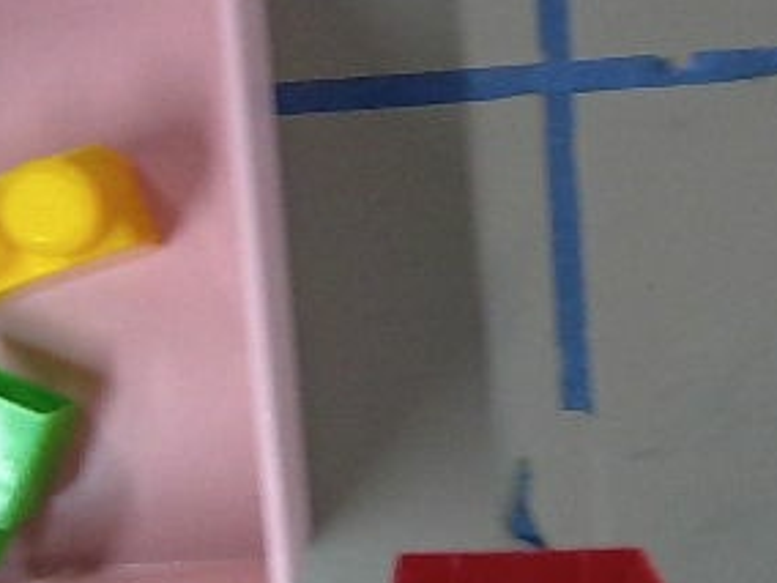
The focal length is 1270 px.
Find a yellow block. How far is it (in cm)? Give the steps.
Position in the image: (61, 212)
Edges: (2, 174), (38, 278)
Span in the image = √((38 − 2)² + (278 − 174)²) = 110 px
Real span ≈ 3.0 cm
Distance = focal length × real span / span in the image = 1270 × 3.0 / 110 = 34.6 cm
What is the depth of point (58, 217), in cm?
34.1
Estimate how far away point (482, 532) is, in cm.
40.6
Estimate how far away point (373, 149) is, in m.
0.40
